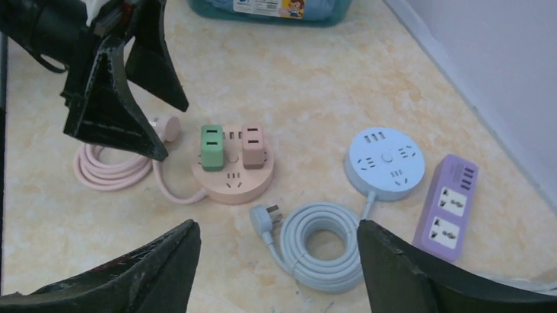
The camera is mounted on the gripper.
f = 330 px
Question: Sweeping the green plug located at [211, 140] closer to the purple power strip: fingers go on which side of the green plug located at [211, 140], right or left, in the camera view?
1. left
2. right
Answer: 1

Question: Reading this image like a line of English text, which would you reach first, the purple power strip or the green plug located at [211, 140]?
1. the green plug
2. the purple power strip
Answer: 1

